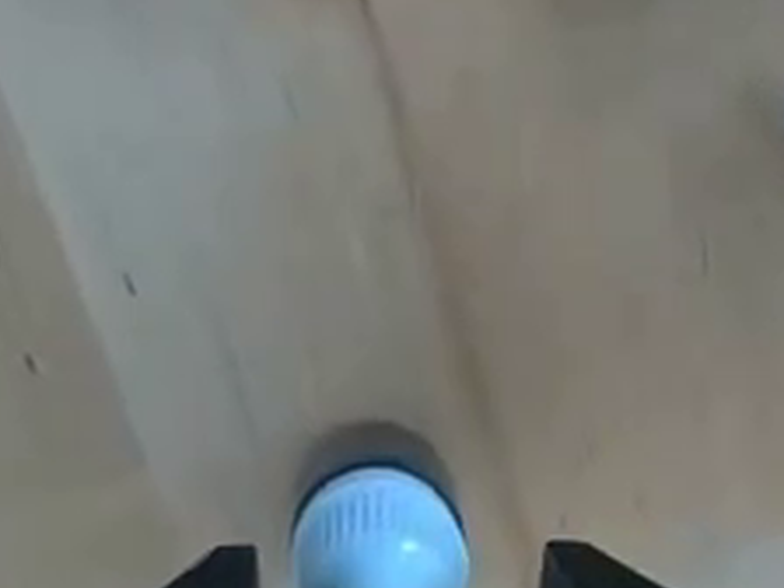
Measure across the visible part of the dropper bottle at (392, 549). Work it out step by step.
Actual span ≈ 1.7 cm
Endpoints: (292, 549), (467, 549)
Apparent span = 467 − 292 = 175 px
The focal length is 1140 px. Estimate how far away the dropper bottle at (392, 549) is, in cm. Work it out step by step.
Depth = focal length × actual span / apparent span = 1140 × 1.7 / 175 = 11.1 cm
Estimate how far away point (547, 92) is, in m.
0.134
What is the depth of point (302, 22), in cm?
13.5
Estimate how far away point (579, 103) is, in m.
0.134
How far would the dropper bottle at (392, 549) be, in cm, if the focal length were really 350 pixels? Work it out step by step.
Depth = focal length × actual span / apparent span = 350 × 1.7 / 175 = 3.4 cm
